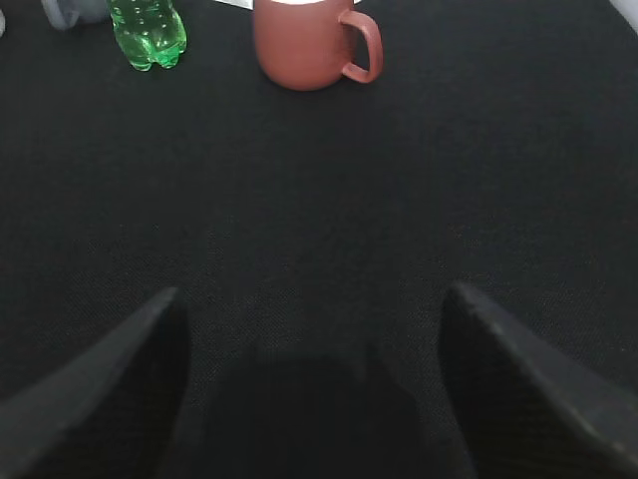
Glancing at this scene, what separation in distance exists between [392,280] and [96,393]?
178 mm

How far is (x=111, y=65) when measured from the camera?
0.353 meters

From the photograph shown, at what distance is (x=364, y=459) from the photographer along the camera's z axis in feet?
0.628

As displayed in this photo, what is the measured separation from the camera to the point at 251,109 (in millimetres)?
317

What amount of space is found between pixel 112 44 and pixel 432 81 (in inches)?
9.33

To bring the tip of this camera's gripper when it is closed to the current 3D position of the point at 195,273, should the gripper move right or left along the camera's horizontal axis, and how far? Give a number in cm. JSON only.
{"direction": "left", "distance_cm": 6.2}

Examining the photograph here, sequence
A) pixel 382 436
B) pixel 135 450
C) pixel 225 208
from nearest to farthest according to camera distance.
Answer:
1. pixel 135 450
2. pixel 382 436
3. pixel 225 208

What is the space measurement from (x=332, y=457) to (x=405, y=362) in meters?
0.049

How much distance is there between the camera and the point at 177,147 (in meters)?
0.300

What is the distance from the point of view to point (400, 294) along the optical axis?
0.233m

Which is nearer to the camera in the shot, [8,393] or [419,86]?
[8,393]

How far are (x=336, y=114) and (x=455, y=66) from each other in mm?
91

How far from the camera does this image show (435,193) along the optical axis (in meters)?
0.268

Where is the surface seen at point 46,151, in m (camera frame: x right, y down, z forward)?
(-0.169, -0.043, 0.303)

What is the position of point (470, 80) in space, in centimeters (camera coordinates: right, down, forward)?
(9.7, -9.2, 32.2)

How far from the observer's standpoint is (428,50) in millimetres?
343

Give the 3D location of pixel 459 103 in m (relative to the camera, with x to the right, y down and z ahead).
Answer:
(0.087, -0.074, 0.309)

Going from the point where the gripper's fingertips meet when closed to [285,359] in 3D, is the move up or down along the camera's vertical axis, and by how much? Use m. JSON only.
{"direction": "down", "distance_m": 0.036}

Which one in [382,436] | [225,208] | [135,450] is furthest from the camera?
[225,208]

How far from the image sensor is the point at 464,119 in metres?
0.300

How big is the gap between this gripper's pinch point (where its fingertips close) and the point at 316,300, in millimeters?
113

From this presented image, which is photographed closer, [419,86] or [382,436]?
[382,436]

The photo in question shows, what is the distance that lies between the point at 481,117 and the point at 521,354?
240 mm

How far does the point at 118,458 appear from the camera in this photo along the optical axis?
0.259 feet

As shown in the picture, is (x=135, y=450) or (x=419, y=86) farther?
(x=419, y=86)

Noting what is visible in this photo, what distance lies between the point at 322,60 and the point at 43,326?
0.696ft

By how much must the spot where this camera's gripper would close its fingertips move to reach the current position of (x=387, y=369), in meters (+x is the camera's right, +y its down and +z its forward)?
(0.030, 0.039, 0.091)
